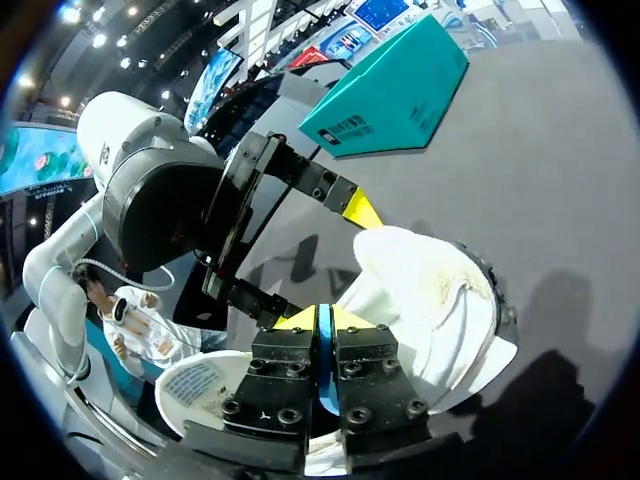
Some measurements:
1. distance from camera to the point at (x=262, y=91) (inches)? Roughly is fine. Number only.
85
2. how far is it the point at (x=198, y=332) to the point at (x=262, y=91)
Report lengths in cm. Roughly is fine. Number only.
260
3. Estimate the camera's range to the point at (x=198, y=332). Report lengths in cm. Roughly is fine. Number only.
98
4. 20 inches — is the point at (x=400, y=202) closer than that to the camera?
Yes
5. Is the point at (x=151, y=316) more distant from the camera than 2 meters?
No
